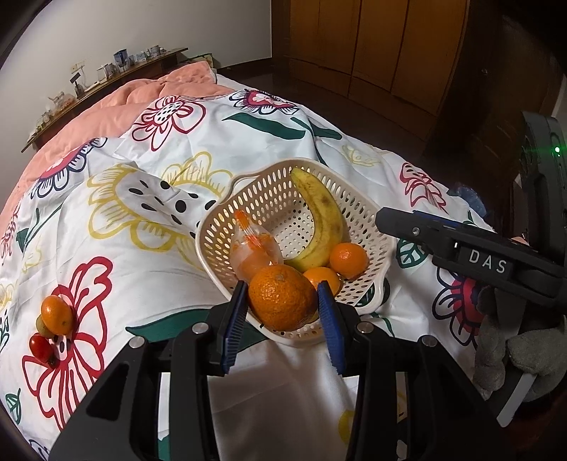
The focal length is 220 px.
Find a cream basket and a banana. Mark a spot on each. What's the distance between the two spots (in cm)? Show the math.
Cream basket: pixel (369, 213), depth ≈ 22.3 cm
Banana: pixel (324, 213), depth ≈ 23.1 cm
Difference in the image plane ≈ 4.9 cm
Depth difference = 23.1 - 22.3 = 0.8 cm
Distance = √(difference in the image plane² + depth difference²) = √(4.9² + 0.8²) = 5.0 cm
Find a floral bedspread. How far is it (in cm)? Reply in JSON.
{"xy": [149, 248], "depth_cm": 16.3}
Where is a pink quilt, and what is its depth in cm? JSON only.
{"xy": [142, 96], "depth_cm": 63.2}
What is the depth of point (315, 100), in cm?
191.4
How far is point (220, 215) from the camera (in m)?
0.220
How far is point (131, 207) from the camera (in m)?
0.193
